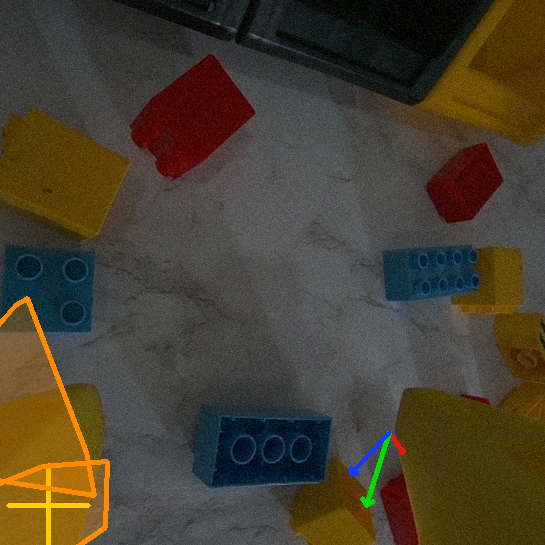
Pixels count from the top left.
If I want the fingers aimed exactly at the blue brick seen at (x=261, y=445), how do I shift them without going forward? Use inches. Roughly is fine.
right: 0 inches / down: 4 inches
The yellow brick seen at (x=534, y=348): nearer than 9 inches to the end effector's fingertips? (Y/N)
N
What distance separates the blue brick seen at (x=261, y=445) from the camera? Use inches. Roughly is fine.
roughly 8 inches
